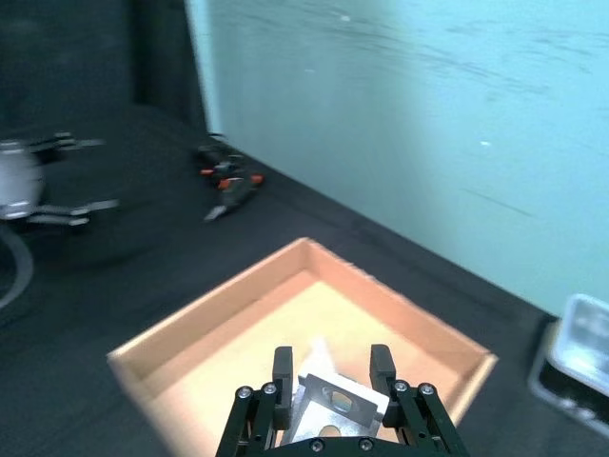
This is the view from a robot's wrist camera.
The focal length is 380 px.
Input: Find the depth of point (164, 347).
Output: Close to 29.4cm.
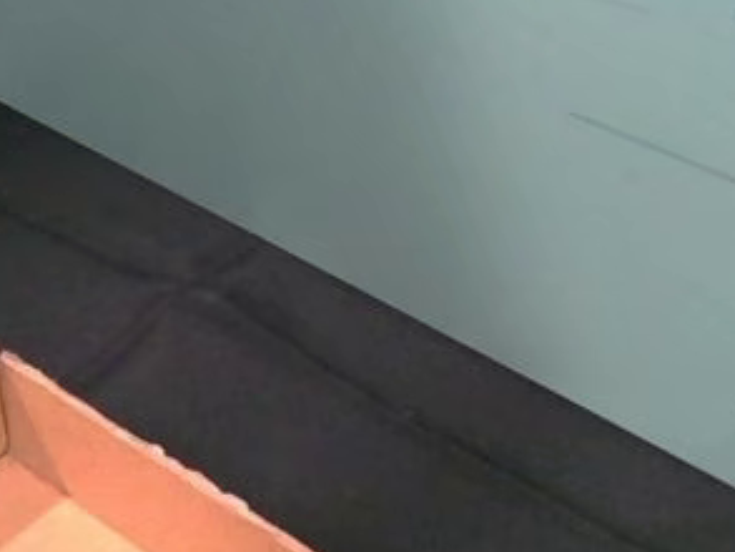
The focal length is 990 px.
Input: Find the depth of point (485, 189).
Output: Close to 63.0cm.
